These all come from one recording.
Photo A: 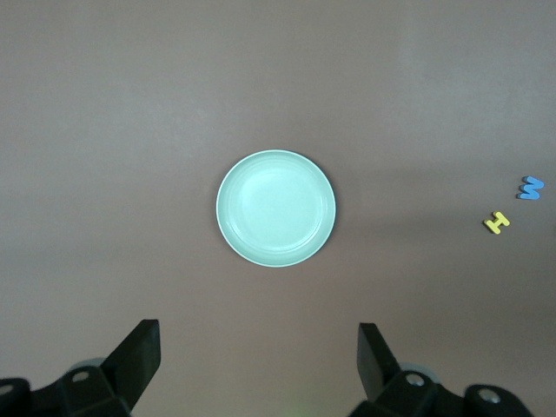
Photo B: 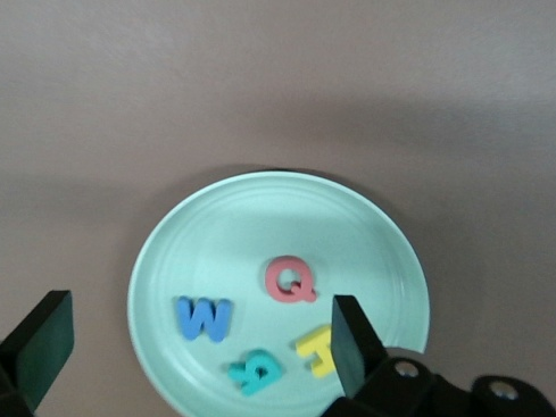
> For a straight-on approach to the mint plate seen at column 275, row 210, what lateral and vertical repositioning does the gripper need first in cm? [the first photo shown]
0.1 cm right and 2.9 cm up to line up with the mint plate seen at column 275, row 210.
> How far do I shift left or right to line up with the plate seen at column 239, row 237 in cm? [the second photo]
Approximately 1.6 cm right.
